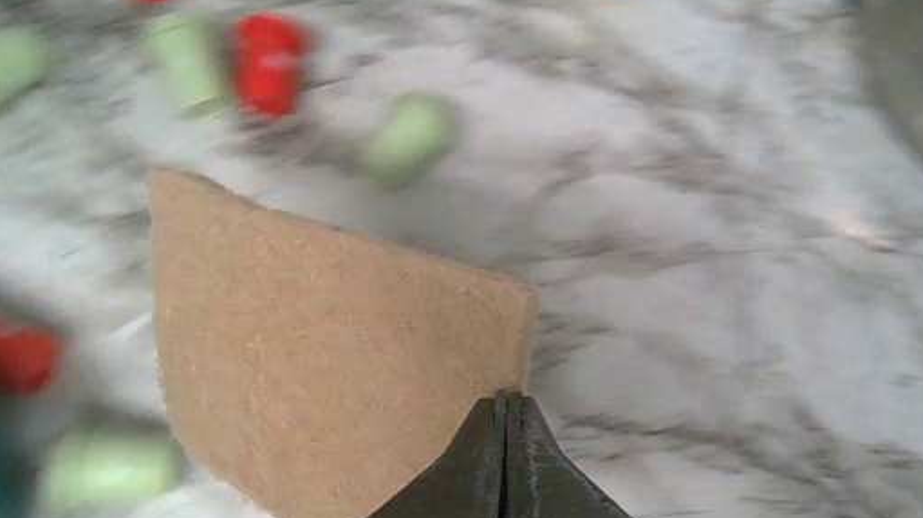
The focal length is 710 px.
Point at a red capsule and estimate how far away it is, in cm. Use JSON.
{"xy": [273, 42], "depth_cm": 34.1}
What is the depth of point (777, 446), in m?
0.366
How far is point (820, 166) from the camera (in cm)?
41.8
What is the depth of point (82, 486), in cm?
27.4
